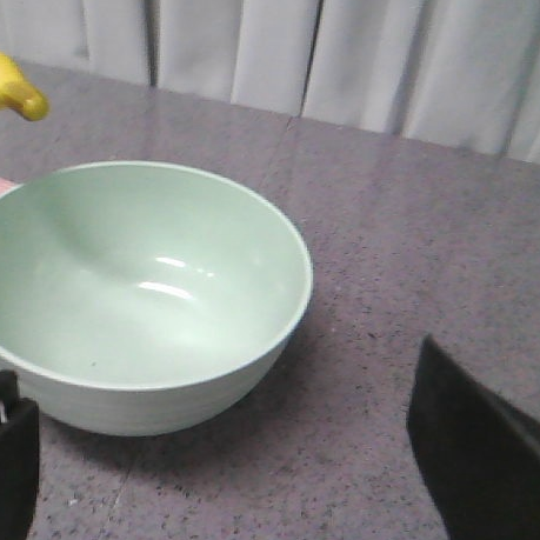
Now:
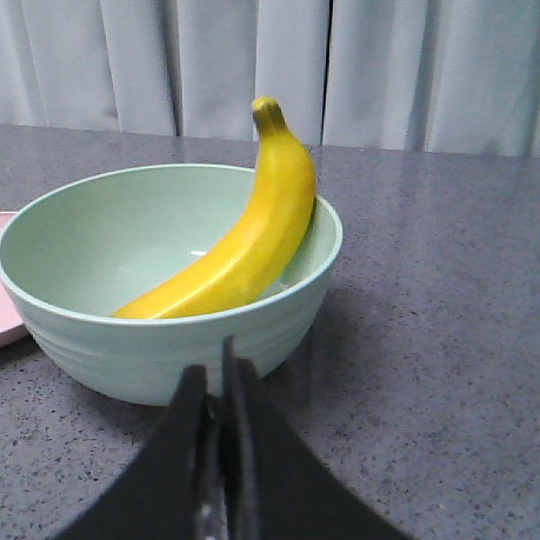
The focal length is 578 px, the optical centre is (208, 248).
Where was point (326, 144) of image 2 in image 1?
[306, 115]
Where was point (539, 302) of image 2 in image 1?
[491, 334]
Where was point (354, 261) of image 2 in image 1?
[320, 267]
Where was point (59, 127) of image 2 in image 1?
[25, 60]
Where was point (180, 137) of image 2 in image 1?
[155, 88]
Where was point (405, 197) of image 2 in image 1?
[377, 192]
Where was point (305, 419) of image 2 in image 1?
[254, 452]
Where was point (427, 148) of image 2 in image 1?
[406, 134]
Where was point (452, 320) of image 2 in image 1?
[406, 347]
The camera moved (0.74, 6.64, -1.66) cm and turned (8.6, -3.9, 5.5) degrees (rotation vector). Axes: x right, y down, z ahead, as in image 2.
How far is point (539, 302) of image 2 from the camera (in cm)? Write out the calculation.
Same point in image 1: (491, 334)
Lens distortion: small
Without the rotation = (491, 334) rotated by (-8.6, 3.9, -5.5) degrees = (563, 398)
Shift in y = 398 - 302 = 96 px
Pixels from centre = 398 - 248 = 150 px
Depth = (focal length · move down - pixels from centre · move ahead) / shift = (578 · 6.64 - 150 · (-1.66)) / 96 = (3837.92 - (-249)) / 96 = 4086.92 / 96 = 42.6 cm
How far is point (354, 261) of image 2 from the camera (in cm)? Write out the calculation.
Same point in image 1: (320, 267)
Lens distortion: small
Without the rotation = (320, 267) rotated by (-8.6, 3.9, -5.5) degrees = (369, 343)
Shift in y = 343 - 261 = 82 px
Pixels from centre = 343 - 248 = 95 px
Depth = (focal length · move down - pixels from centre · move ahead) / shift = (578 · 6.64 - 95 · (-1.66)) / 82 = (3837.92 - (-157.7)) / 82 = 3995.62 / 82 = 48.7 cm
